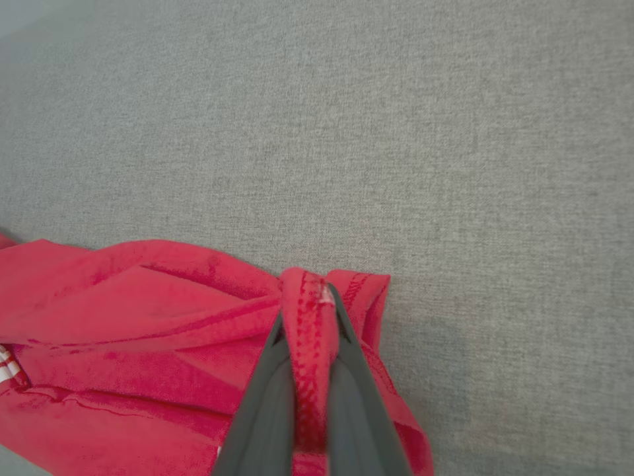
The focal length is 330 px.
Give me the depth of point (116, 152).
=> 22.3 cm
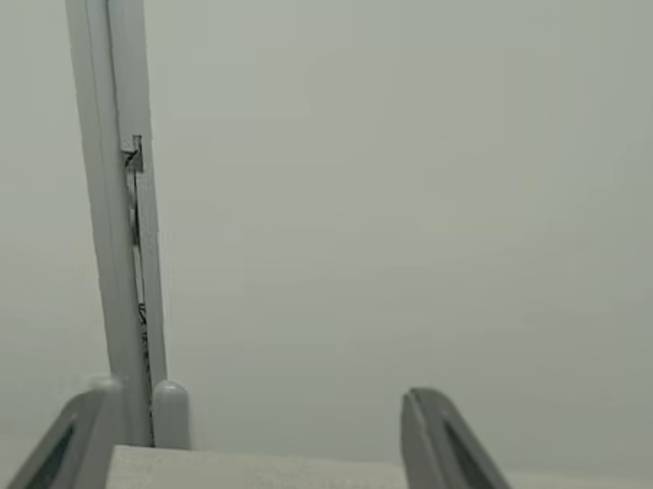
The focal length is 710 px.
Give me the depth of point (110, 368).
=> 73.3 cm
